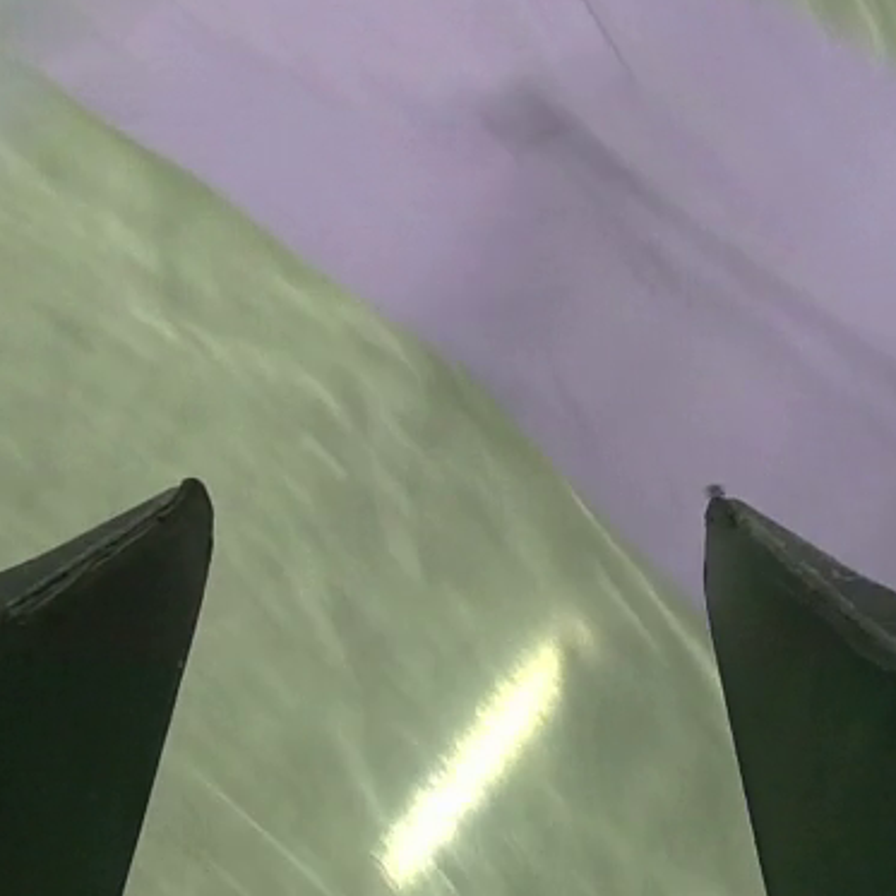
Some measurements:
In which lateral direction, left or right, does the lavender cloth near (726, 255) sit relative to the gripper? Right.
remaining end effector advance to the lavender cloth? 22.9 cm.
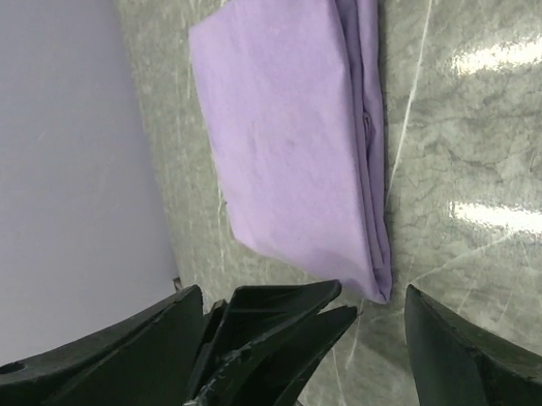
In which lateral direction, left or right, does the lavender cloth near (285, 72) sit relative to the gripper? Left.
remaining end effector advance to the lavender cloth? 19.0 cm.
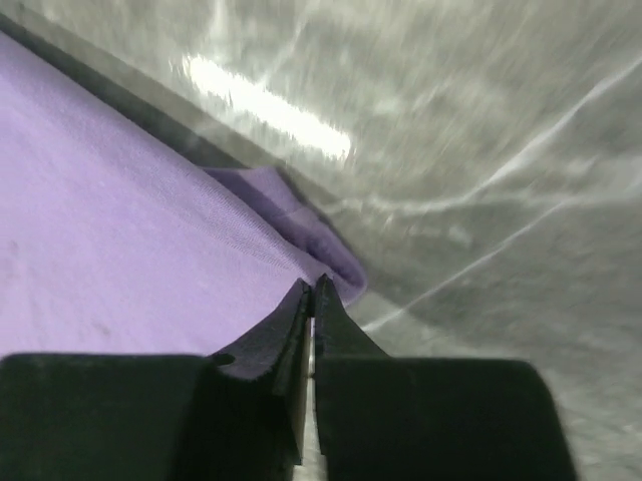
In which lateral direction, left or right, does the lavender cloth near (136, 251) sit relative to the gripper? Left.
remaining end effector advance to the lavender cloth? 2.8 cm.
